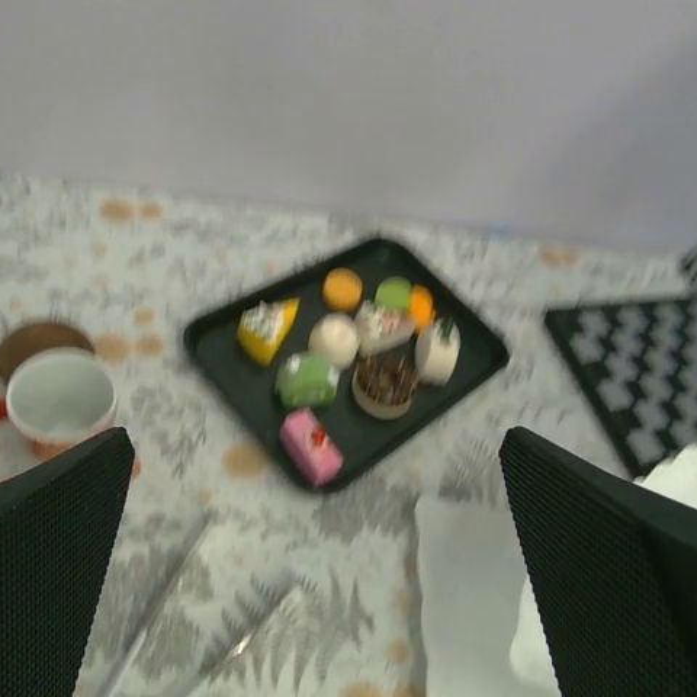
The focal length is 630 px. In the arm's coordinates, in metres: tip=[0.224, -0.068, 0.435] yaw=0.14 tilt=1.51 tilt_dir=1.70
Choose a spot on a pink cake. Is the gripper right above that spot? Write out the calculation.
Pink cake: at (314, 453)
Going straight down, the gripper lands at: (175, 693)
Error right in the image ≈ 0.097 m
Error up in the image ≈ 0.201 m
Image right, in the arm's axes = (cos(yaw), sin(yaw)) = (cos(0.14), sin(0.14)) = (0.990, 0.140)
Image up, in the arm's axes = (-sin(yaw), cos(yaw)) = (-0.140, 0.990)
Move = error right * image right + error up * image up = 0.097 * (0.990, 0.140) + 0.201 * (-0.140, 0.990) = (0.068, 0.213) m
Goal = tip + move = (0.224, -0.068) + (0.068, 0.213) = (0.292, 0.145) m
Distance to move = sqrt(0.068^2 + 0.213^2) = 0.224 m
Lined up (within 0.02 m)? 0.224 >= 0.02, so no
